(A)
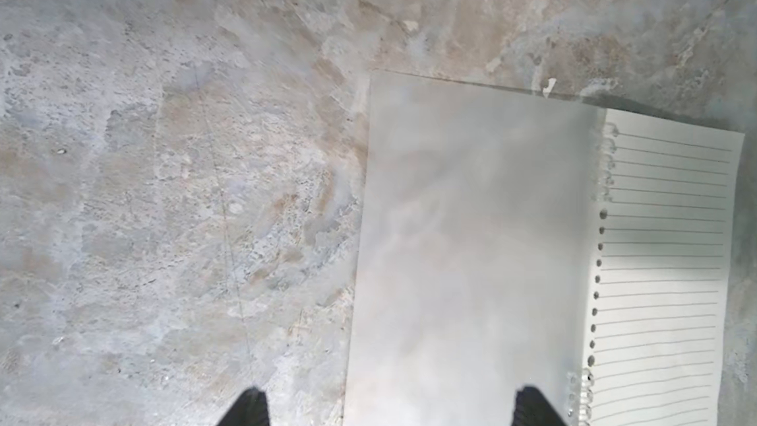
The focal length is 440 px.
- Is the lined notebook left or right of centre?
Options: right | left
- right
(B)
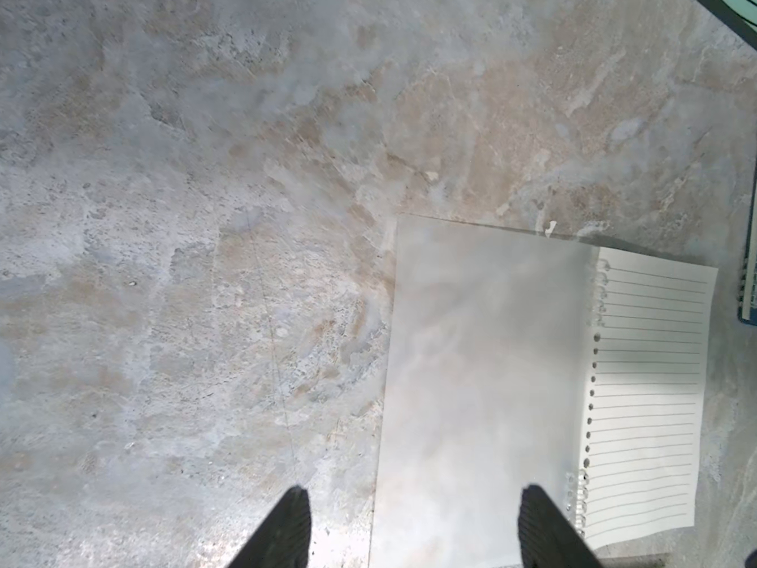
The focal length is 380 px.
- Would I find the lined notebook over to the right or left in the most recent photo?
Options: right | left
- right
